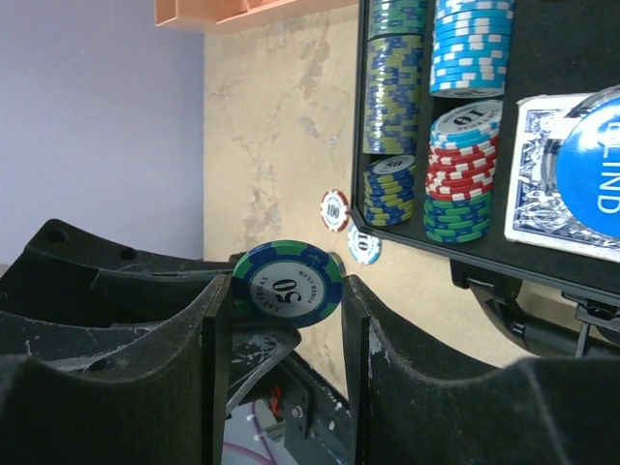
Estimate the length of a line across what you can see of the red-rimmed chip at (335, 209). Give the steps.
Physical size: about 3.9 cm
Endpoints: (335, 190), (335, 231)
Size in the image = 231 - 190 = 41 px
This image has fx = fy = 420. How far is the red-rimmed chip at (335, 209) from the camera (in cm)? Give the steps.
Depth = focal length * physical size / size in the image = 420 * 3.9 / 41 = 40.0 cm
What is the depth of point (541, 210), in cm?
18.6
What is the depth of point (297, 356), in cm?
50.0
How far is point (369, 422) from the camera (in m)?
0.086
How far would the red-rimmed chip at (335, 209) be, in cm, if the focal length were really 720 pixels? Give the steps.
Depth = focal length * physical size / size in the image = 720 * 3.9 / 41 = 68.5 cm
